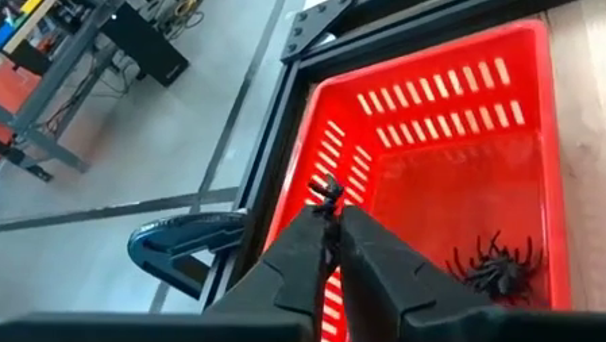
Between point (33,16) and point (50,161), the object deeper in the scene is point (50,161).
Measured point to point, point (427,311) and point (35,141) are 3.21 m apart.
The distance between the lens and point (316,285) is 0.07 m.
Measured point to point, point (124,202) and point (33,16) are 1.36 m apart.
